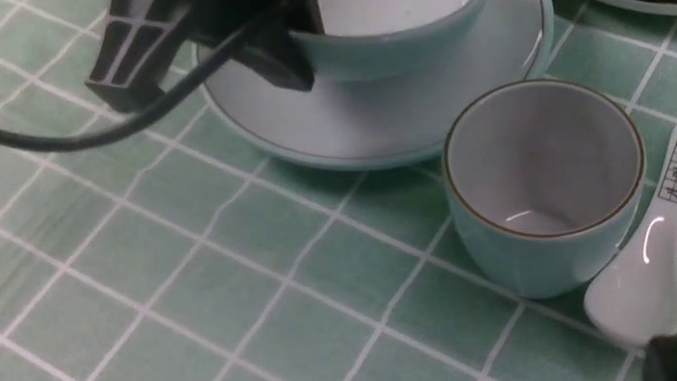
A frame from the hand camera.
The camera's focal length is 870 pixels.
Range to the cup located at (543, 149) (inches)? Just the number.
14.4
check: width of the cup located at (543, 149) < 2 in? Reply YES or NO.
NO.
